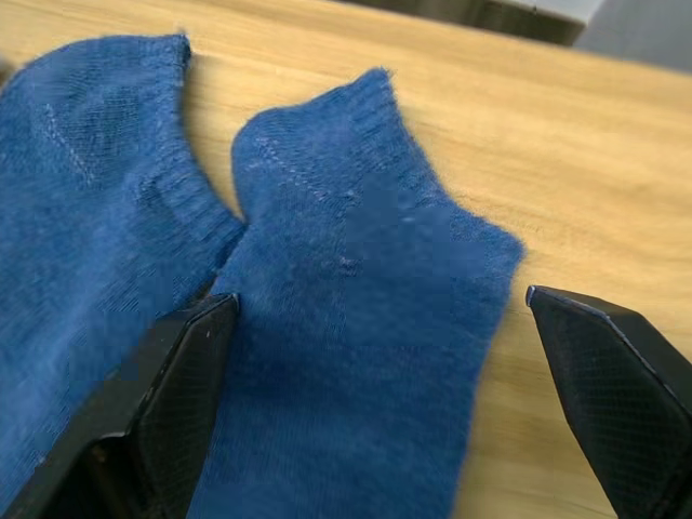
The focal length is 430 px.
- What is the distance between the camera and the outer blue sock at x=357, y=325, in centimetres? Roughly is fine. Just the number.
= 10
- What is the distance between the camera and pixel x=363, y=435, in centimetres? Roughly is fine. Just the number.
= 10
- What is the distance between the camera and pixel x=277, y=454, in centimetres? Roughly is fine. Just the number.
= 10
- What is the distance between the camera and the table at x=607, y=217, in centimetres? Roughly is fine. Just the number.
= 13
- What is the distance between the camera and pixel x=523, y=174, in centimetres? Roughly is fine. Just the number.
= 14
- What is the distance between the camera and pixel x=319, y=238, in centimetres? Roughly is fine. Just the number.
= 11
